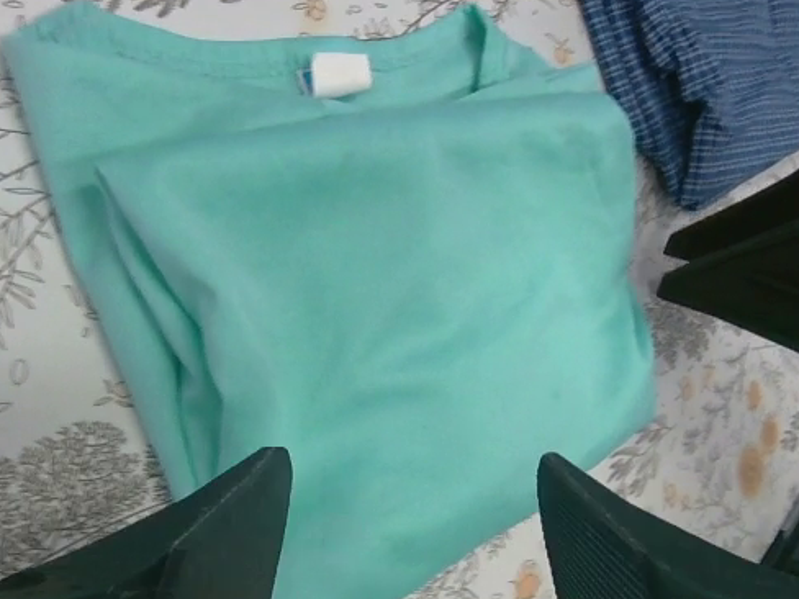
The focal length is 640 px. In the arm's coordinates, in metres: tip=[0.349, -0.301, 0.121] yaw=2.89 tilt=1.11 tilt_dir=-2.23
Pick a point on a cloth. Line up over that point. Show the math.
Cloth: at (370, 282)
Going straight down, the gripper lands at: (233, 456)
Offset right in the image ≈ 0.036 m
Offset up in the image ≈ 0.062 m
Image right, in the arm's axes = (cos(yaw), sin(yaw)) = (cos(2.89), sin(2.89)) = (-0.969, 0.249)
Image up, in the arm's axes = (-sin(yaw), cos(yaw)) = (-0.249, -0.969)
Move = offset right × image right + offset up × image up = 0.036 × (-0.969, 0.249) + 0.062 × (-0.249, -0.969) = (-0.050, -0.051) m
Goal = tip + move = (0.349, -0.301) + (-0.050, -0.051) = (0.299, -0.352) m
Length of the move = √((-0.050)² + (-0.051)²) = 0.071 m
Already lined up (within 0.02 m)? 0.071 ≥ 0.02, so no
